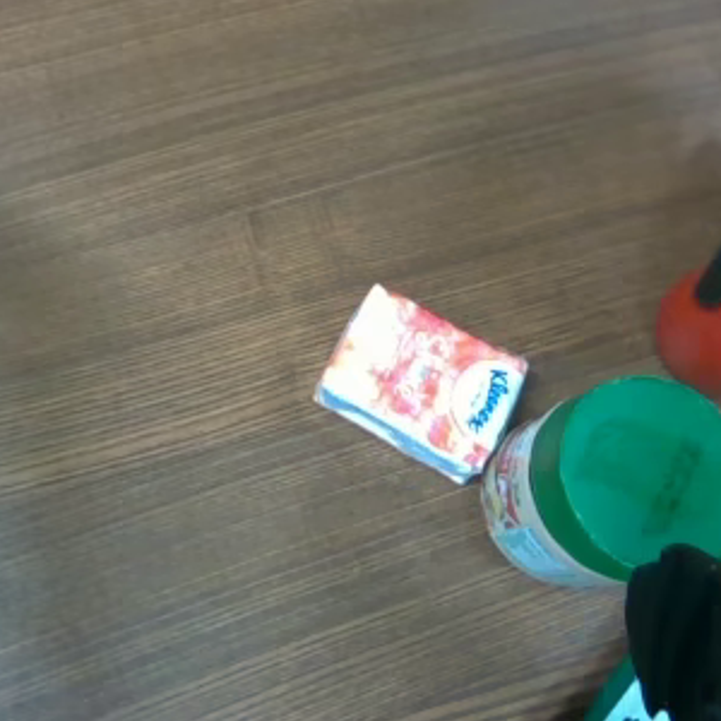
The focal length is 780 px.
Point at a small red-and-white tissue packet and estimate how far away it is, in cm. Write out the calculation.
Pixel: (416, 380)
Edge pixels: (339, 341), (503, 427)
Apparent span = √((503 − 339)² + (427 − 341)²) = 185 px
Physical span ≈ 7.4 cm
Distance = focal length × physical span / apparent span = 780 × 7.4 / 185 = 31.2 cm
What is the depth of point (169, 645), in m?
0.299
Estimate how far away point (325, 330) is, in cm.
34.9
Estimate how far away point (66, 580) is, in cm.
30.5
